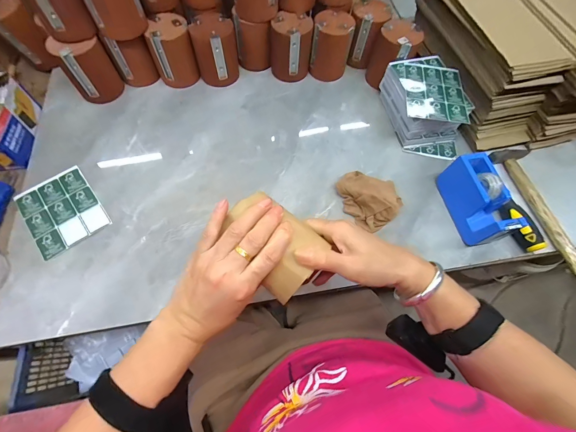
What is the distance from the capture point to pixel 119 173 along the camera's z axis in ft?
1.560

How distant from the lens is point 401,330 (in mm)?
329

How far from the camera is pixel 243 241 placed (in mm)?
274

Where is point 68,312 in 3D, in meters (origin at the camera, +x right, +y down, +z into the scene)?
(-0.301, 0.133, 0.382)

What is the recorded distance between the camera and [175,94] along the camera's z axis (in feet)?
1.820

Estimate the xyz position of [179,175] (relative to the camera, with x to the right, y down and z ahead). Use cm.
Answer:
(-18.6, -6.8, 47.6)

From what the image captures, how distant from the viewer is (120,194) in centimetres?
45.9

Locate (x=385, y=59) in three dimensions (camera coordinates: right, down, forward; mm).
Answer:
(187, -299, 533)

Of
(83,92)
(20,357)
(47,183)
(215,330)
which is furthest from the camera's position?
(20,357)

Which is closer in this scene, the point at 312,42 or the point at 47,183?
the point at 47,183

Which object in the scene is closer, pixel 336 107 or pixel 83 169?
pixel 83 169

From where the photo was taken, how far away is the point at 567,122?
1.748 feet

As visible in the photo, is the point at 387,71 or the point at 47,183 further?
the point at 387,71

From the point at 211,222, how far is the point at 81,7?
43.6 cm

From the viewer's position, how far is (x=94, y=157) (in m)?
0.485

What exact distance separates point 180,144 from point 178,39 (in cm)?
18.3

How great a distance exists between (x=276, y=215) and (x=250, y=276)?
0.228 ft

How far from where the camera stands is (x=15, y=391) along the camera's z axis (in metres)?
0.699

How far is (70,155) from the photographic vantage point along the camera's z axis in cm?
48.5

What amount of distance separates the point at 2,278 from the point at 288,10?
636 millimetres

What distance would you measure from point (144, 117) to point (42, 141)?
17.6 centimetres

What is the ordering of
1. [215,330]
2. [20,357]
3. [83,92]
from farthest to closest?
1. [20,357]
2. [83,92]
3. [215,330]

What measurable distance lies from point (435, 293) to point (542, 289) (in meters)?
1.303
